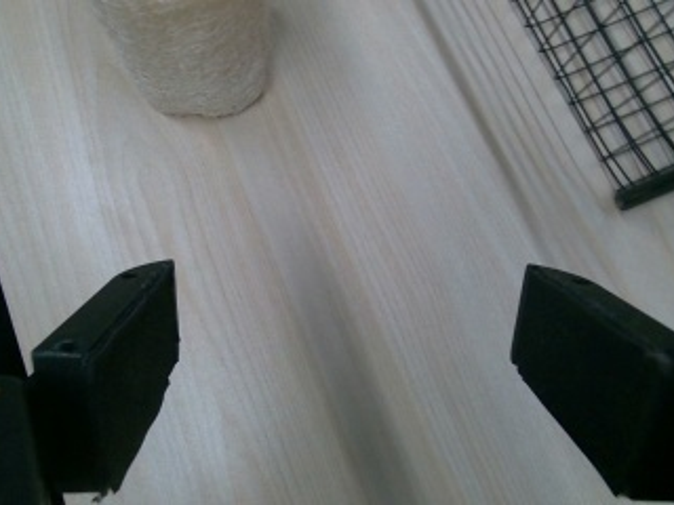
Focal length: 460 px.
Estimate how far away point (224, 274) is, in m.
0.182
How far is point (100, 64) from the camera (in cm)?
20.0
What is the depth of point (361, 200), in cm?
18.5
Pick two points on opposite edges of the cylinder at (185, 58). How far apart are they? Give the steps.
True span ≈ 5.4 cm
Edge pixels: (121, 58), (268, 58)
Span in pixels = 268 − 121 = 147 px
